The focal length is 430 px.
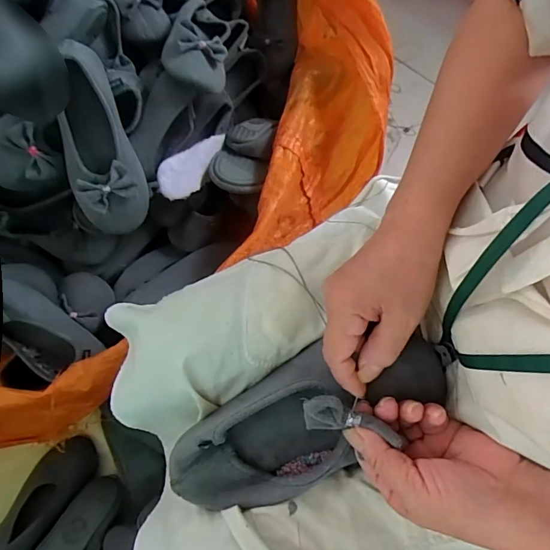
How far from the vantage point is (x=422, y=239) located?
0.976 feet

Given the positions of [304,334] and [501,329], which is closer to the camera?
[501,329]

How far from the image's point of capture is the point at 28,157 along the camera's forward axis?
574 mm

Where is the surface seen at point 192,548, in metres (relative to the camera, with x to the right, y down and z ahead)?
(-0.067, 0.222, 0.350)

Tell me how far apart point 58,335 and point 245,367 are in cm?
38.6

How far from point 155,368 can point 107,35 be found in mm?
583

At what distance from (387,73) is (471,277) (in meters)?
0.58

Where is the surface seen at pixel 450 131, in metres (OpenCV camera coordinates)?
(0.125, -0.103, 0.308)

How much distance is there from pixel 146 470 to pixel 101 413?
123 millimetres

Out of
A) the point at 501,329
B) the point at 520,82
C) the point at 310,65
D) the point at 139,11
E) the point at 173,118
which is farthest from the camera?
the point at 310,65

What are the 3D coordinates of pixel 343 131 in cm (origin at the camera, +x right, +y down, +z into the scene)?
(13.2, -27.6, 82.8)

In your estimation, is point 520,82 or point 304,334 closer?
point 520,82

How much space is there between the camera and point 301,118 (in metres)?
0.73

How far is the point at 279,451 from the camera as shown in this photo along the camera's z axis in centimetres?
37.3

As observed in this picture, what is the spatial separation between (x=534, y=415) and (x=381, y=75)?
0.64m

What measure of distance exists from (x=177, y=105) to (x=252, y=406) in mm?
486

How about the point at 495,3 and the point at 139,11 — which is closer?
the point at 495,3

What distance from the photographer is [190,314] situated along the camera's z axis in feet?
1.27

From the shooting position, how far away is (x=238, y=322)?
376mm

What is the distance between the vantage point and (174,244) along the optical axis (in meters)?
0.77

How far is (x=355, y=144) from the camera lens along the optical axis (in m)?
0.84

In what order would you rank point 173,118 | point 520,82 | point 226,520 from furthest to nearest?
1. point 173,118
2. point 226,520
3. point 520,82

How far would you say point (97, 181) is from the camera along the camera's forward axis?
570 millimetres
